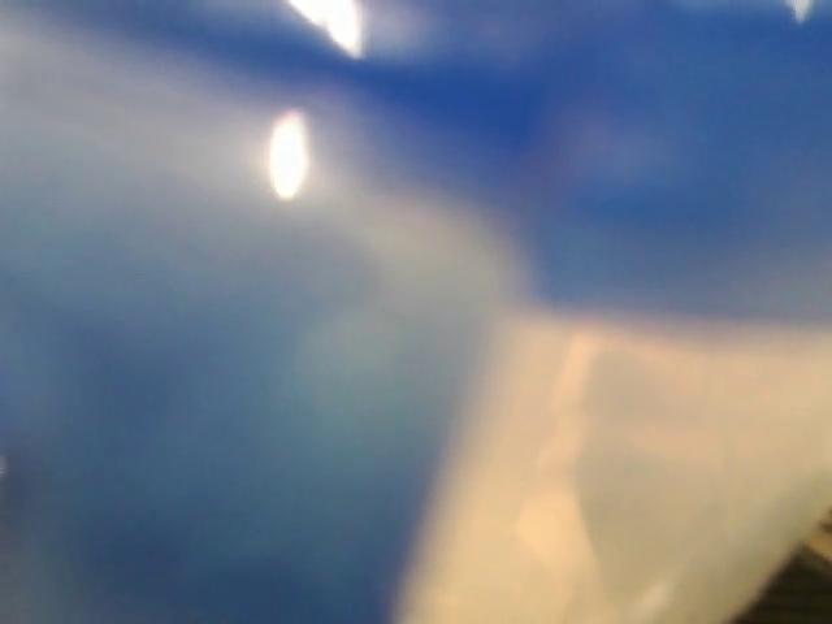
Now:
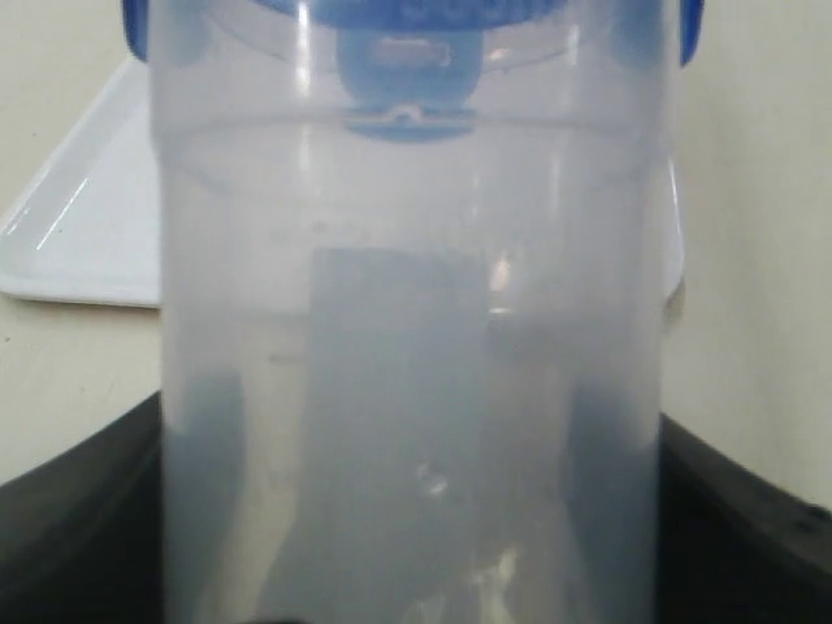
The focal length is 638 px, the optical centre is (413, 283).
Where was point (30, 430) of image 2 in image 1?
out of view
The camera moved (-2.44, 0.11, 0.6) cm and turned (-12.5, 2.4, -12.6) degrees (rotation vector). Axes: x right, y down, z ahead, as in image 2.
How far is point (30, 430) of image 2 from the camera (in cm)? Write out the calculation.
In image 1: out of view, so can't triangulate
Estimated depth: about 20.1 cm
